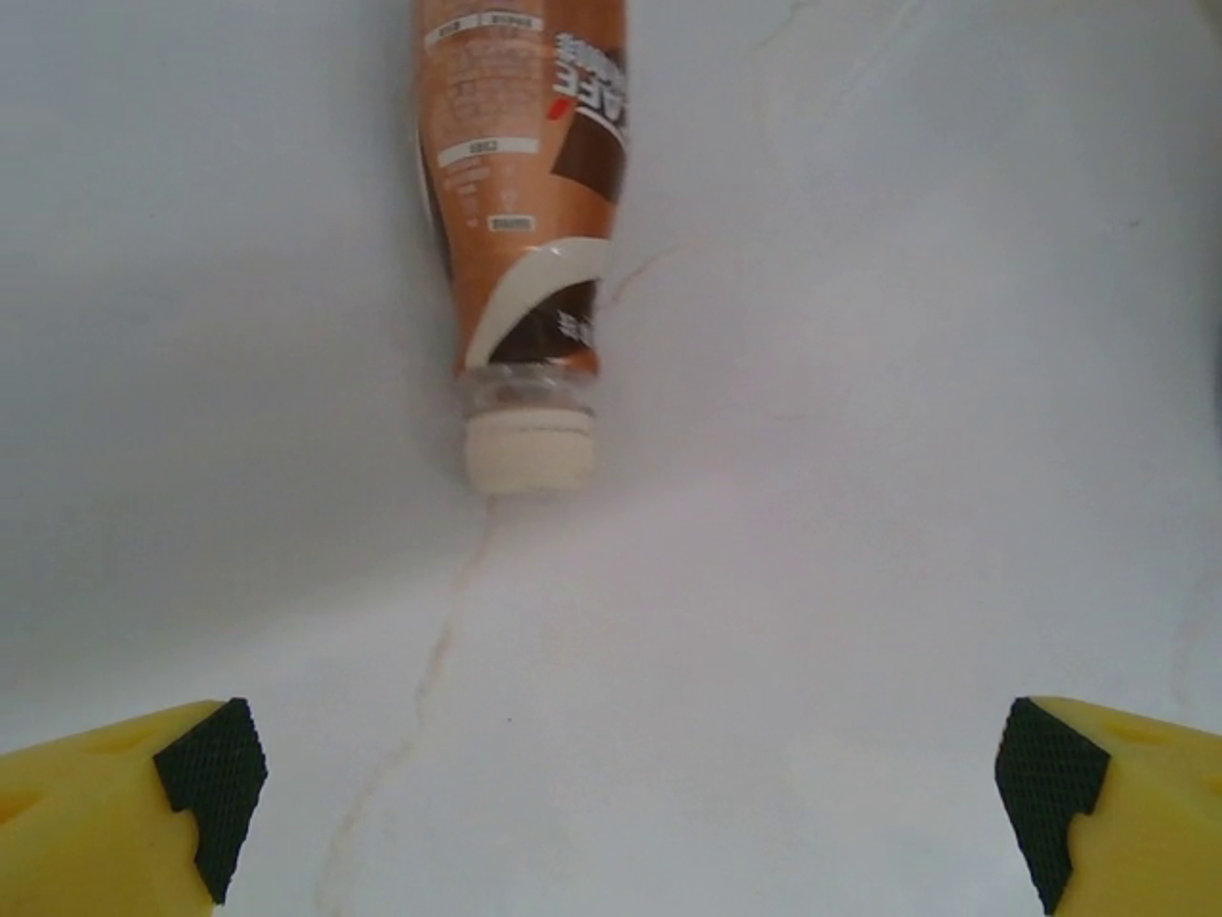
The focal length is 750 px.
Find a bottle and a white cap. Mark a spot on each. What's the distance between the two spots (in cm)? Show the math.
Bottle: at (520, 77), depth: about 17.7 cm
White cap: at (524, 449), depth: about 17.9 cm
Gap in the image plane: about 8.8 cm
Depth gap = 17.9 - 17.7 = 0.2 cm
Straight-line distance = sqrt(gap in the image plane^2 + depth gap^2) = sqrt(8.8^2 + 0.2^2) = 8.8 cm
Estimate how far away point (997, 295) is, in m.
0.296
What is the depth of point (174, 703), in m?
0.164
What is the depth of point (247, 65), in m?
0.213
